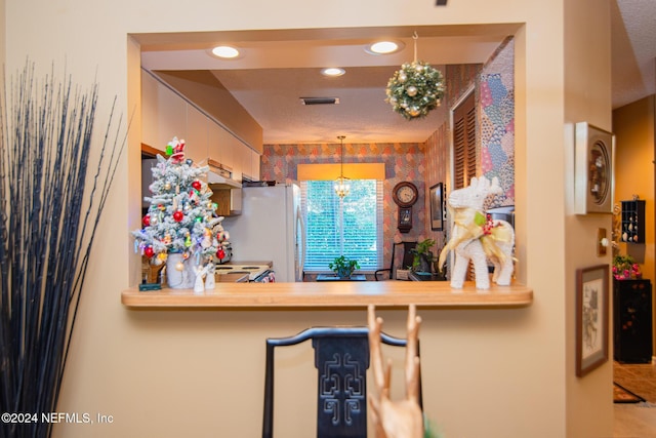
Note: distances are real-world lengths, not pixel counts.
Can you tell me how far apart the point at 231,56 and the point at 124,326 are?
150 centimetres

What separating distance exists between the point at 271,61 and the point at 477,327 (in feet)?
5.87

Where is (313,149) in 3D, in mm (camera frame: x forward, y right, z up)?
(6422, -234, 1097)

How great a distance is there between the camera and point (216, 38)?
1.67m

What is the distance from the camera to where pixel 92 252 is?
163cm

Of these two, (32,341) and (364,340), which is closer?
(364,340)

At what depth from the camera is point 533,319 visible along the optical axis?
1.61m

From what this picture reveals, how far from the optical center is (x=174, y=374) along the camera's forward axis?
1641 mm

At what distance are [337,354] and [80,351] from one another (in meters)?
1.13

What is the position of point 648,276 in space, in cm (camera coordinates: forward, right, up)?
(375, 294, -53)

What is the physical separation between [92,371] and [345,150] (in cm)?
519

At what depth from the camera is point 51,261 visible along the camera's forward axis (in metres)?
1.46

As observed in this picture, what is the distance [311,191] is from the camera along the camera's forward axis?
646 centimetres

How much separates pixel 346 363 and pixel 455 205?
71cm

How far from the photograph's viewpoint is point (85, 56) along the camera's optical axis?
1.62 m

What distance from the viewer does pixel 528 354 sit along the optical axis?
1609 millimetres

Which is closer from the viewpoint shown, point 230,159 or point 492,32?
point 492,32

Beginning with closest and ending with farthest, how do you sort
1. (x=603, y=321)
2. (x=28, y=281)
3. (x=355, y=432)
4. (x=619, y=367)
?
(x=355, y=432), (x=28, y=281), (x=603, y=321), (x=619, y=367)

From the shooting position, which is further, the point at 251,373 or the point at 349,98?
the point at 349,98

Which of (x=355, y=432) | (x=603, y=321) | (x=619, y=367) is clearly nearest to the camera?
(x=355, y=432)

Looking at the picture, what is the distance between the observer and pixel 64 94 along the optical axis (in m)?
1.60

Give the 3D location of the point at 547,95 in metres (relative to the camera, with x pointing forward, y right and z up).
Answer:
(1.57, 0.85, 0.47)

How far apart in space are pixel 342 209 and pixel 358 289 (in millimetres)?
4874
